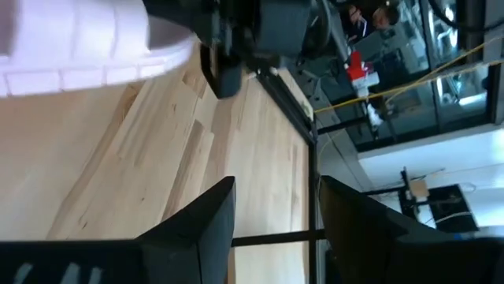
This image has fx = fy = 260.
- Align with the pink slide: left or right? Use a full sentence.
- To grasp the pink slide, the jaws have to slide left.
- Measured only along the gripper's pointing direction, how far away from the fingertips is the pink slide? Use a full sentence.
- The forward offset of the pink slide from the gripper's fingertips along the approach axis is 2.3 inches.
